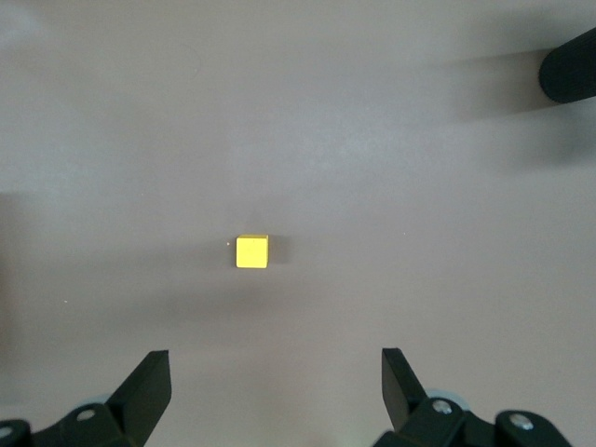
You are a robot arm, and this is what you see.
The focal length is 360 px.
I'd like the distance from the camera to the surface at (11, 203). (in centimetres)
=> It's about 63.2cm away.
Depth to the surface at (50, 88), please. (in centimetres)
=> Roughly 60.8cm from the viewpoint.
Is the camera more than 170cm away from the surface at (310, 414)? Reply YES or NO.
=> NO
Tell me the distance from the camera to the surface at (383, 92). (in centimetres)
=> About 61.1cm from the camera.
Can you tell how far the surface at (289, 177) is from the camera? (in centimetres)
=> Its depth is about 62.8cm.
